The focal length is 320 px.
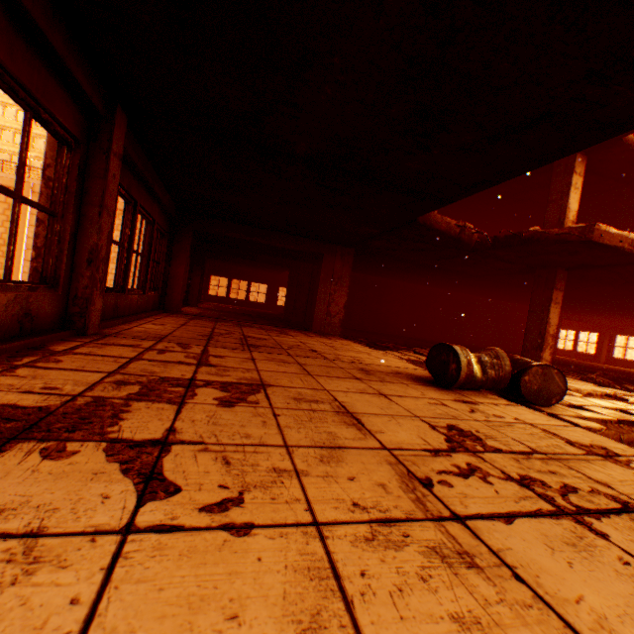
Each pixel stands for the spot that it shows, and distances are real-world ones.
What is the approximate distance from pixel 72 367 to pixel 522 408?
13.3 ft

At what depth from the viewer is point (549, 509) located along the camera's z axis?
1.35m

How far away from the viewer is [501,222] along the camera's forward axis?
45.4ft

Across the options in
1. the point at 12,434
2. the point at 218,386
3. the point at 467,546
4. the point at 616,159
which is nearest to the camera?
the point at 467,546

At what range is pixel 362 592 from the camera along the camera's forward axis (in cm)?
80

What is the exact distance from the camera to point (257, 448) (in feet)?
4.91

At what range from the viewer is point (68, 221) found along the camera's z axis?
3.27 metres

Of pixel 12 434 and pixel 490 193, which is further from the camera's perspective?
pixel 490 193

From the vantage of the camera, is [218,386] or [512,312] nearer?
[218,386]

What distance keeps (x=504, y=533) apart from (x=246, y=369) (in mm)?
2430

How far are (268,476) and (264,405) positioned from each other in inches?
34.2

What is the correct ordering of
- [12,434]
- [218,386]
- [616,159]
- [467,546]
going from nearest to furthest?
[467,546] → [12,434] → [218,386] → [616,159]

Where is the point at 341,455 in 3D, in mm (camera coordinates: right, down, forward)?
(119, 679, 1558)

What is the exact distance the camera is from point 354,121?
3254 mm

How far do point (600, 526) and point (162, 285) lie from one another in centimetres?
877

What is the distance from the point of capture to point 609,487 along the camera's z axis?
1659 mm

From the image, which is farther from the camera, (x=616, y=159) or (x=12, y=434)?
(x=616, y=159)

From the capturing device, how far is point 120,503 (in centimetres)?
99

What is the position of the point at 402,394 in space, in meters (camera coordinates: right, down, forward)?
(0.83, 0.75, 3.05)

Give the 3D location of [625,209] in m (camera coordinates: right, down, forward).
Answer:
(10.56, -3.68, 10.85)

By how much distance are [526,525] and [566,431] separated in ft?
6.32

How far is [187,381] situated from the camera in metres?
2.39

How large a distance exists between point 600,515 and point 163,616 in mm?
1706
